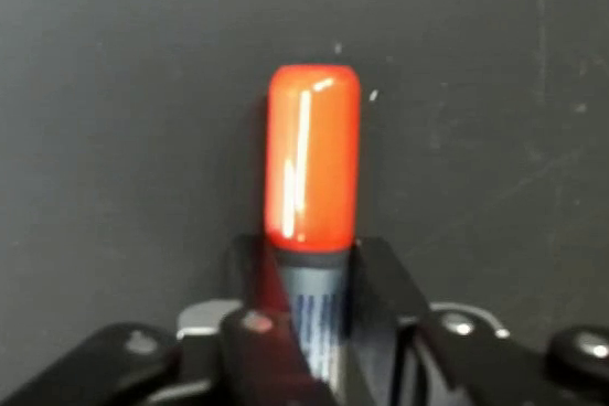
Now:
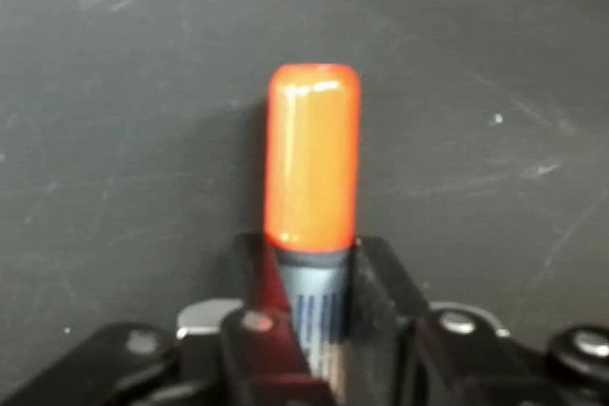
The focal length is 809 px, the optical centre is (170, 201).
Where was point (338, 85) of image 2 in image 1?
moved
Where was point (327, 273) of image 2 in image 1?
moved
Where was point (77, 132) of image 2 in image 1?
out of view
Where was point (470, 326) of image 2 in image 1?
on the gripper
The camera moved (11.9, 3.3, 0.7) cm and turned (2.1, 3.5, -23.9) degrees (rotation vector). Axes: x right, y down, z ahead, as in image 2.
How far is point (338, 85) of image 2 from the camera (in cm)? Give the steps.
In image 1: it moved, so can't triangulate
Estimated depth ≈ 16.0 cm
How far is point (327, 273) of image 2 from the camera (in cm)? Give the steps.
In image 1: it moved, so can't triangulate
Estimated depth ≈ 16.4 cm
